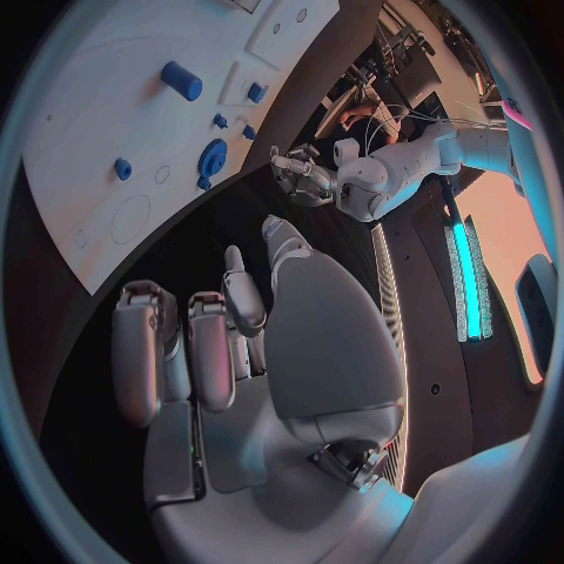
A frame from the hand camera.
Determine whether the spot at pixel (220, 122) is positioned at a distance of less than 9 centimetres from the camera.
No.
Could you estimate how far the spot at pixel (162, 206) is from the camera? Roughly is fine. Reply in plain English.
The spot at pixel (162, 206) sits about 20 centimetres away.
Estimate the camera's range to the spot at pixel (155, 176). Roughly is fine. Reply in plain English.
Approximately 15 centimetres.
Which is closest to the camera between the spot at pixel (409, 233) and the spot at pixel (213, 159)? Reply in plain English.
The spot at pixel (213, 159), I think.
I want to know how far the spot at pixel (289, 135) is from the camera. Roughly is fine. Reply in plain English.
About 53 centimetres.
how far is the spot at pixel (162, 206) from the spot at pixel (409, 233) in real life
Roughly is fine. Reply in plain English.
It's about 247 centimetres.
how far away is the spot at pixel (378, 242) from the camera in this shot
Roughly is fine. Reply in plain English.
The spot at pixel (378, 242) sits about 209 centimetres away.
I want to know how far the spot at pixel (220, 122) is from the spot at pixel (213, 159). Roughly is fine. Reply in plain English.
approx 6 centimetres
